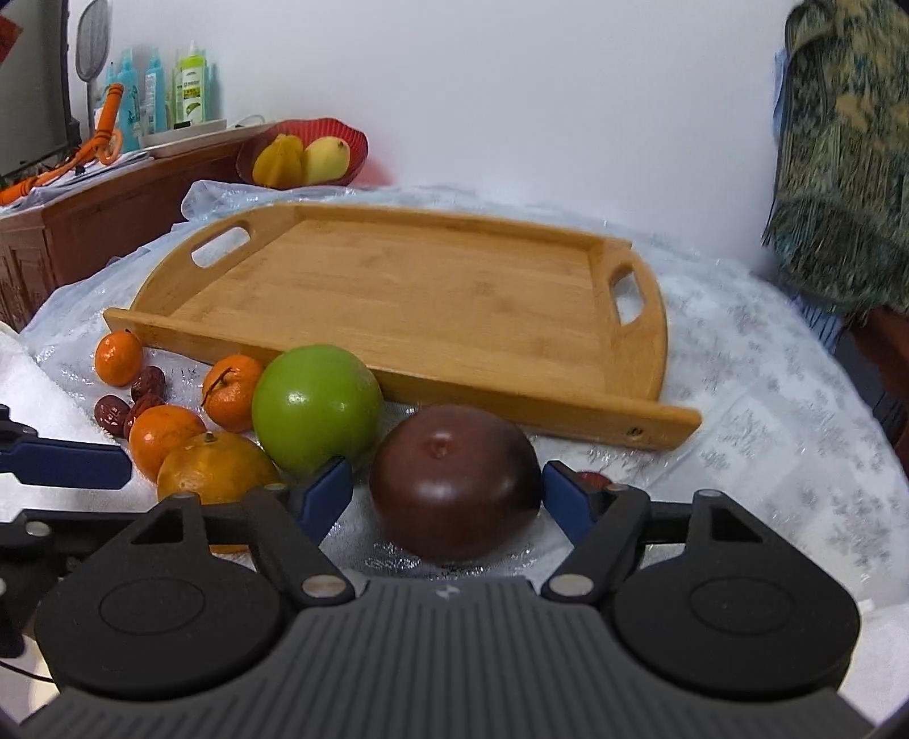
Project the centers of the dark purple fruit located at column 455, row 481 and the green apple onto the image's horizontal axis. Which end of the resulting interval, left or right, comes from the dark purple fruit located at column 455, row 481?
right

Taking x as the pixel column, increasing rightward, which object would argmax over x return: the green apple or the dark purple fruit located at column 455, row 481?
the dark purple fruit

